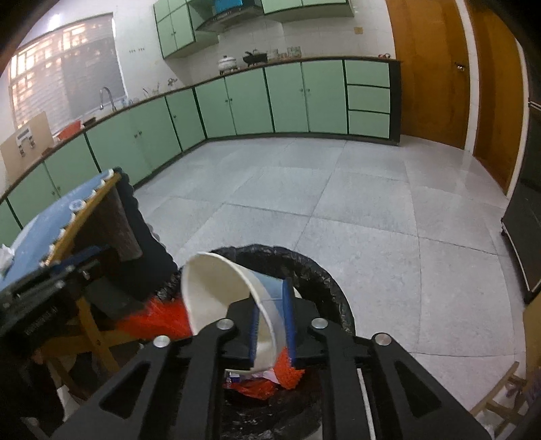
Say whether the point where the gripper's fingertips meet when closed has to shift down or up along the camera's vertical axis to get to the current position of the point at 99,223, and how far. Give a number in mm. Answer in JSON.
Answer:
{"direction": "up", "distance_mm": 54}

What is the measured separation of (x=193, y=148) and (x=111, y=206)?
2.112 m

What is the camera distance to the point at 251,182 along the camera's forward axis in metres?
1.277

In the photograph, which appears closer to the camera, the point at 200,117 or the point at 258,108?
the point at 258,108

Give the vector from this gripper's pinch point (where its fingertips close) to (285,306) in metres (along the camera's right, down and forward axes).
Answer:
(0.006, 0.000, -0.032)

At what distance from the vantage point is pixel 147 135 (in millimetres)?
1603

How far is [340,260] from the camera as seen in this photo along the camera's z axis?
722 mm

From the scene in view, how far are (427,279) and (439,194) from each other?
670 mm

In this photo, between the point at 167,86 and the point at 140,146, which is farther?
the point at 167,86

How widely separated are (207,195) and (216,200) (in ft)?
0.412

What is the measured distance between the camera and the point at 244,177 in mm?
1352

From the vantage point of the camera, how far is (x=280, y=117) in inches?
71.41

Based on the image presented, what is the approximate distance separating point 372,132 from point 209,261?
189.4 cm

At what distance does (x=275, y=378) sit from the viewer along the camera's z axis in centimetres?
32.1

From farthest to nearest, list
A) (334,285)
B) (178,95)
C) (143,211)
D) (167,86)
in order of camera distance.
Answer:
(167,86), (178,95), (143,211), (334,285)

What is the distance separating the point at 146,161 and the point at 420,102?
9.460 ft

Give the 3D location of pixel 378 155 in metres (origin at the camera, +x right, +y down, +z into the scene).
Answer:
(0.826, -0.577, 1.367)

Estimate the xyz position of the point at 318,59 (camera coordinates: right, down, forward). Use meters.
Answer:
(0.395, -1.443, 1.276)

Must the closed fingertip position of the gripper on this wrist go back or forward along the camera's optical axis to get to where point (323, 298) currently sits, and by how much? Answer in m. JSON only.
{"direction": "forward", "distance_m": 0.181}

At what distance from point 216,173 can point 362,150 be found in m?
1.165

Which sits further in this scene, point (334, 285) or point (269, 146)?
point (269, 146)

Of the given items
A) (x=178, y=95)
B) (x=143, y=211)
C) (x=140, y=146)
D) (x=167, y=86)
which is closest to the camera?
(x=143, y=211)

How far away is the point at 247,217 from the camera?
3.293 feet

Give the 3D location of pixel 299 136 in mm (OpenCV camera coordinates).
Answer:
(274, -919, 1881)

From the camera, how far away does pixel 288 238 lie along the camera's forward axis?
850mm

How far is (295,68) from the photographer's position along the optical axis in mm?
1413

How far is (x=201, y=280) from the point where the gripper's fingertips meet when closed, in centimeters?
5.0
